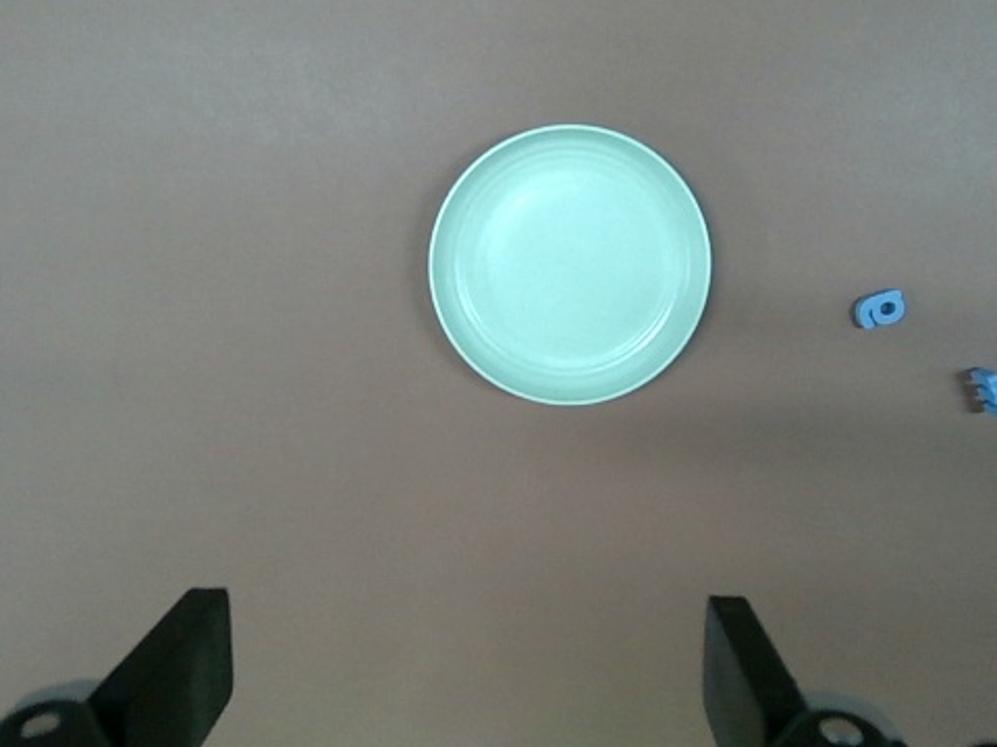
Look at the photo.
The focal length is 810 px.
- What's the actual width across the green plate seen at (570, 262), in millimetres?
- 200 millimetres.
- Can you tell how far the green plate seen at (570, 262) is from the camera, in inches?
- 23.3 inches.
